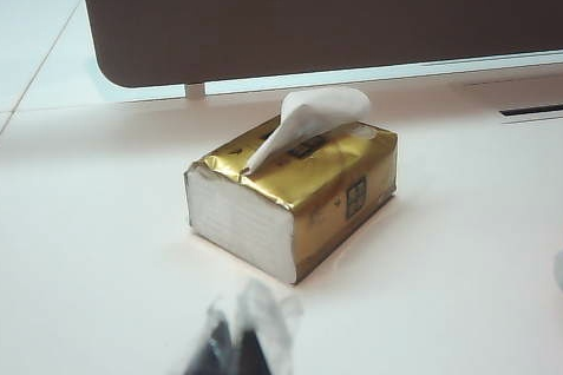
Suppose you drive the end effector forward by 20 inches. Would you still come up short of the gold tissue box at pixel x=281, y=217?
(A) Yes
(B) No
(B)
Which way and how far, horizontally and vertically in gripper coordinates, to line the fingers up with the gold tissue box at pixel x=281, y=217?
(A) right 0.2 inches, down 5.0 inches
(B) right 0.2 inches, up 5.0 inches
(A)
